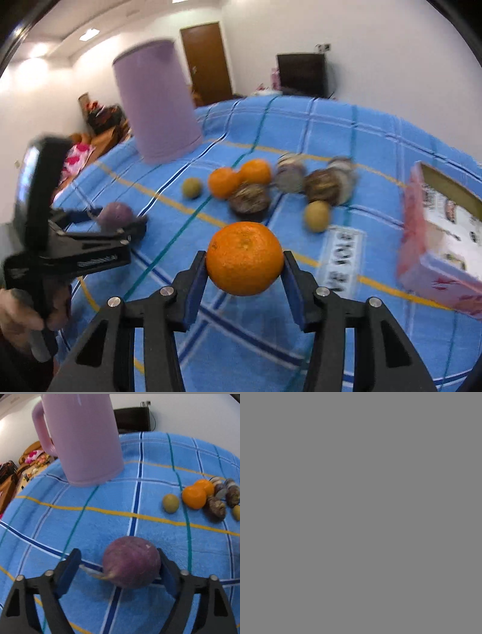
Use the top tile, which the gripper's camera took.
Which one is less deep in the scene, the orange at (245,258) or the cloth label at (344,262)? the orange
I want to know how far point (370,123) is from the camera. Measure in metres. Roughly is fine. 0.23 m
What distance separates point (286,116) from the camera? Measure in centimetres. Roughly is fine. 29 cm
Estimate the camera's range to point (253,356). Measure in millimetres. 97 mm
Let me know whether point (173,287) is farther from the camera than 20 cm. no
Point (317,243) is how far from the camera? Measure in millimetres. 156 mm
